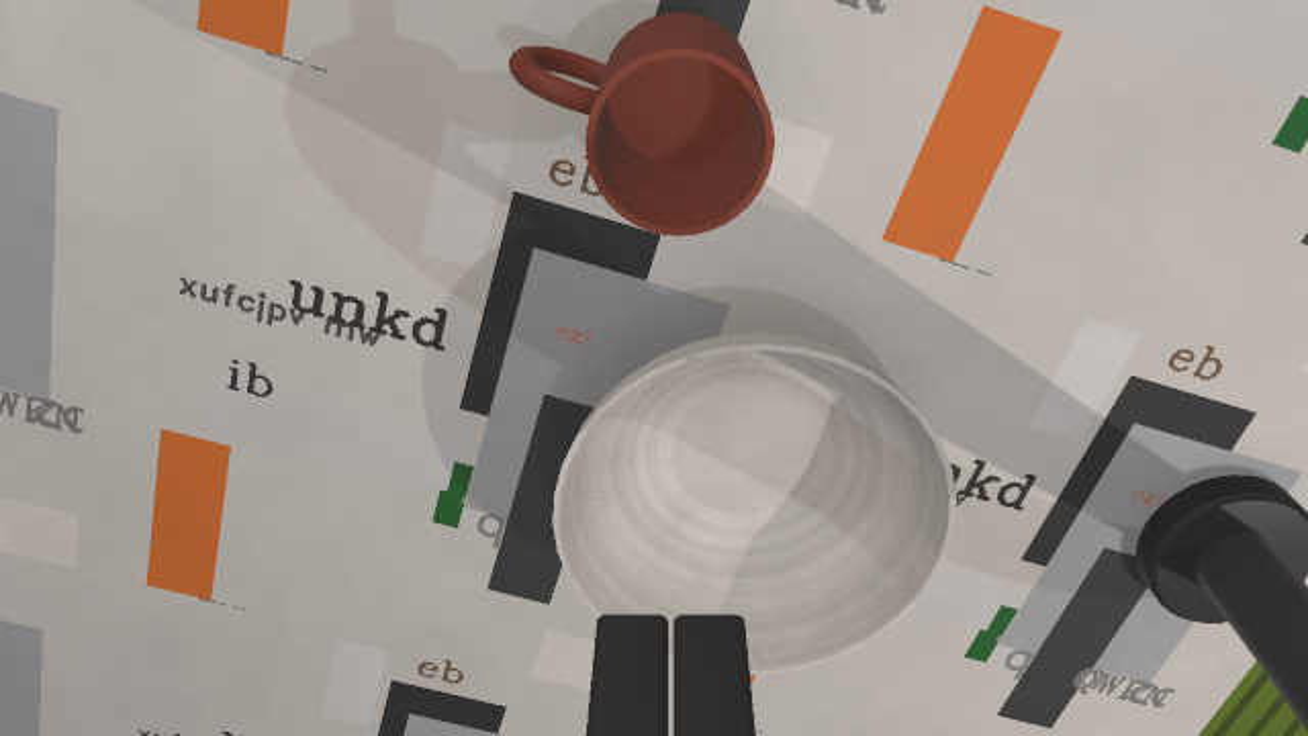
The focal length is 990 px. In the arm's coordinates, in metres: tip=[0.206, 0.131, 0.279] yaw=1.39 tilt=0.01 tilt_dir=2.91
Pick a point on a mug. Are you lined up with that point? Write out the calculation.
Mug: pixel (665, 121)
Spot straight below the gripper: (670, 134)
Error right in the image: about -0.002 m
Error up in the image: about 0.006 m
Image right, in the arm's axes = (cos(yaw), sin(yaw)) = (cos(1.39), sin(1.39)) = (0.180, 0.984)
Image up, in the arm's axes = (-sin(yaw), cos(yaw)) = (-0.984, 0.180)
Move = error right * image right + error up * image up = -0.002 * (0.180, 0.984) + 0.006 * (-0.984, 0.180) = (-0.006, -0.001) m
Target = tip + move = (0.206, 0.131) + (-0.006, -0.001) = (0.200, 0.130) m
Length of the move = sqrt((-0.006)^2 + (-0.001)^2) = 0.006 m
Lined up (within 0.02 m)? 0.006 < 0.02, so yes
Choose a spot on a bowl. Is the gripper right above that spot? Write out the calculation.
Bowl: pixel (757, 497)
Spot straight below the gripper: (670, 134)
Error right in the image: about 0.047 m
Error up in the image: about -0.201 m
Image right, in the arm's axes = (cos(yaw), sin(yaw)) = (cos(1.39), sin(1.39)) = (0.180, 0.984)
Image up, in the arm's axes = (-sin(yaw), cos(yaw)) = (-0.984, 0.180)
Move = error right * image right + error up * image up = 0.047 * (0.180, 0.984) + (-0.201) * (-0.984, 0.180) = (0.206, 0.010) m
Target = tip + move = (0.206, 0.131) + (0.206, 0.010) = (0.412, 0.141) m
Length of the move = sqrt(0.206^2 + 0.010^2) = 0.206 m
Lined up (within 0.02 m)? 0.206 >= 0.02, so no
